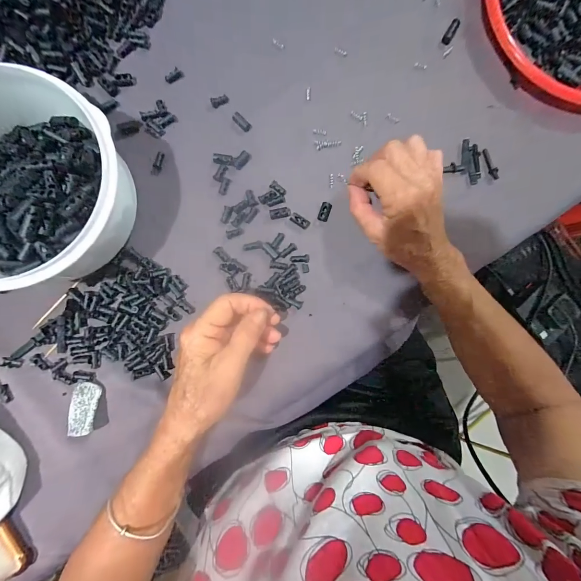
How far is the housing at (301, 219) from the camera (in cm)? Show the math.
Opposite edges: (290, 215), (308, 226)
True span ≈ 2.2 cm
Span in the image = sqrt((308 - 290)^2 + (226 - 215)^2) = 21 px
Focal length ≈ 300 px
Distance from the camera = focal length * true span / span in the image = 300 * 2.2 / 21 = 31.4 cm
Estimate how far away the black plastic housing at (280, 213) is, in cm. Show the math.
Opposite edges: (269, 215), (290, 211)
True span ≈ 2.2 cm
Span in the image = sqrt((290 - 269)^2 + (215 - 211)^2) = 21 px
Distance from the camera = focal length * true span / span in the image = 300 * 2.2 / 21 = 31.4 cm
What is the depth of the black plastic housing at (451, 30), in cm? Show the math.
Opposite edges: (459, 19), (443, 45)
True span ≈ 3.2 cm
Span in the image = sqrt((459 - 443)^2 + (45 - 19)^2) = 31 px
Distance from the camera = focal length * true span / span in the image = 300 * 3.2 / 31 = 31.0 cm
